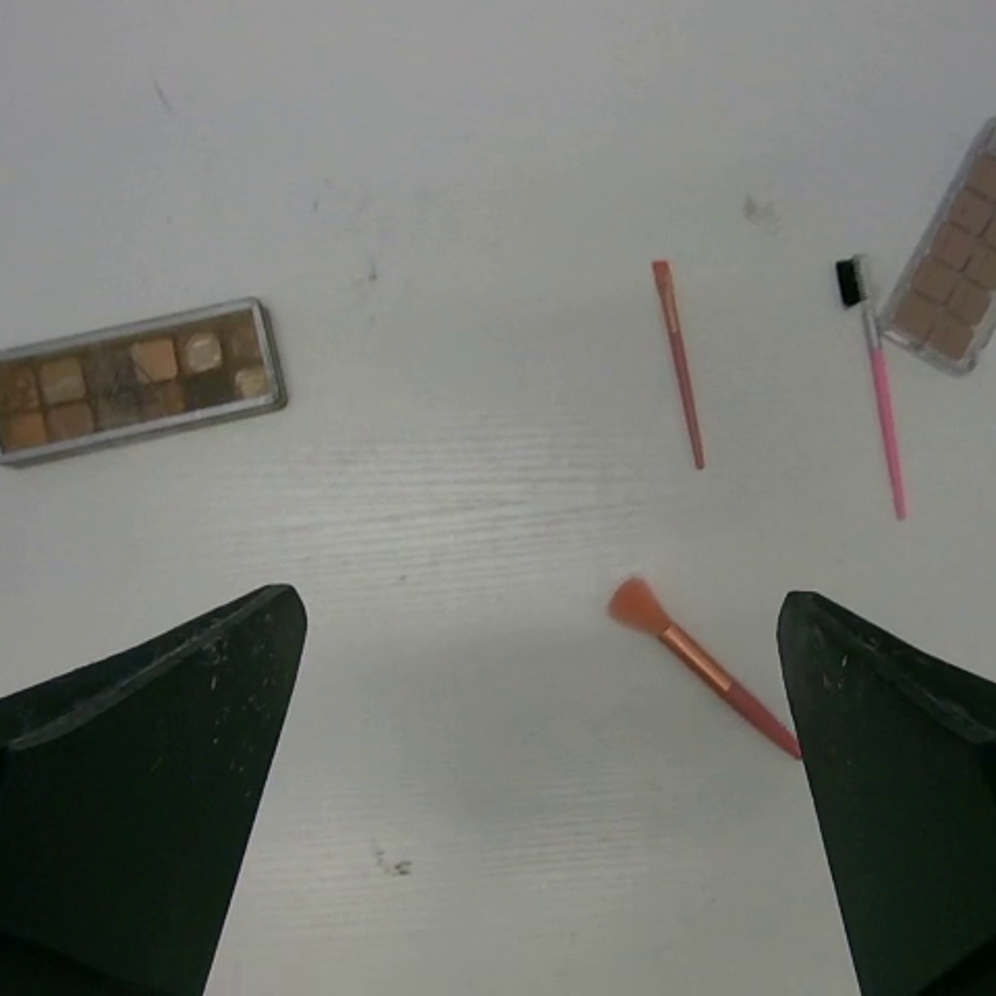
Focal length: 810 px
What forward distance along the gripper's axis separates the fingertips from the pink brush seen at (853, 289) (mm)? No need to be exact.
Answer: 257 millimetres from the fingertips.
Tell me the sideways distance I'd have to cover to line up with the orange brush seen at (635, 606). (Unit: mm) No need to be exact.
Answer: 35 millimetres to the right, approximately.
Estimate how much forward motion is left before the fingertips draw even with the orange brush seen at (635, 606). (Unit: mm) No need to be exact.
Answer: The orange brush seen at (635, 606): 123 millimetres.
Looking at the image, how far left or right of the fingertips is the pink brush seen at (853, 289) (mm)? No need to be exact.
Answer: 144 millimetres to the right to line up with the pink brush seen at (853, 289).
